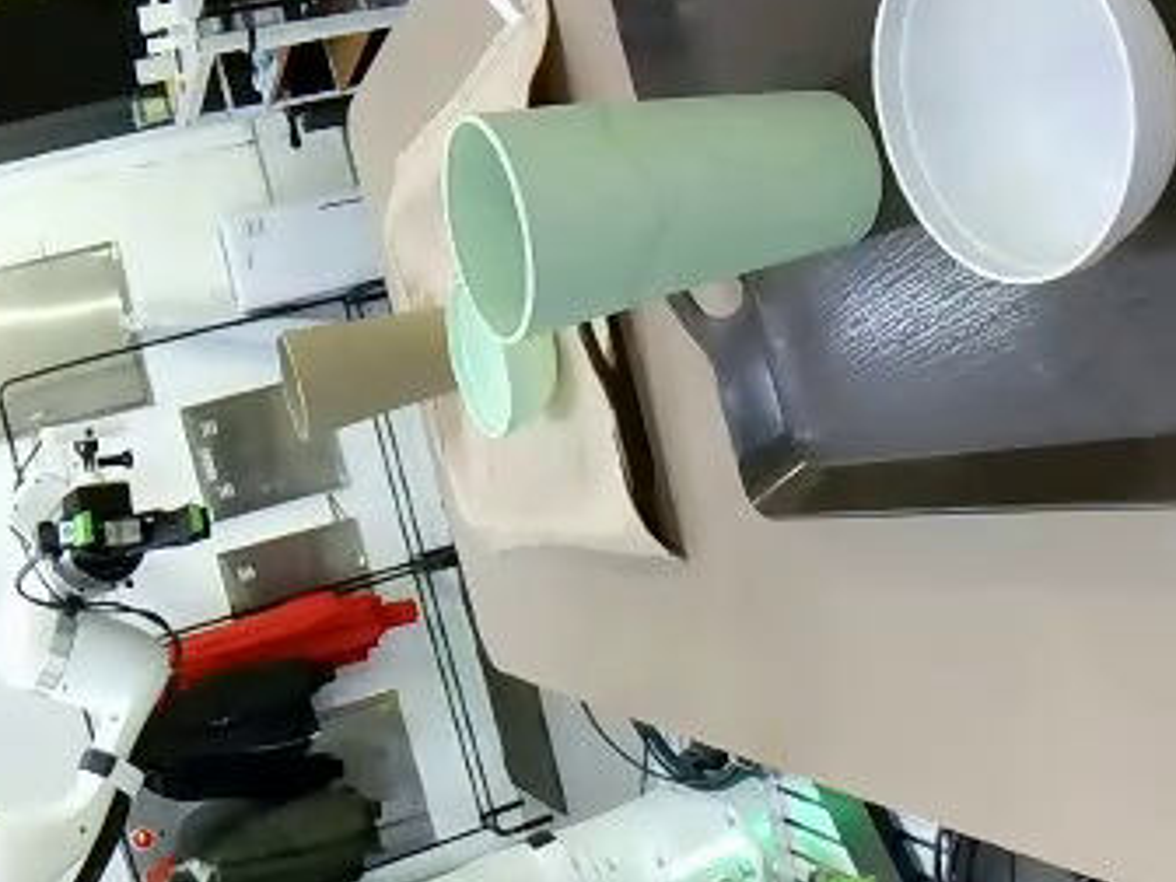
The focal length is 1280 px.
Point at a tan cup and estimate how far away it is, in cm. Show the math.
Location: (348, 372)
Endpoints: (358, 324), (376, 413)
Size in pixels = √((376 − 358)² + (413 − 324)²) = 91 px
True size ≈ 7.0 cm
Depth = focal length × true size / size in pixels = 1280 × 7.0 / 91 = 98.5 cm
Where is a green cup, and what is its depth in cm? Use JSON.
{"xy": [589, 215], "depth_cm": 43.0}
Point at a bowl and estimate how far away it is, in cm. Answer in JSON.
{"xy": [1023, 57], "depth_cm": 36.8}
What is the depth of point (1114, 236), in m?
0.32
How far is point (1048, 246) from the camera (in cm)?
35.9
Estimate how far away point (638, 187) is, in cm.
43.5
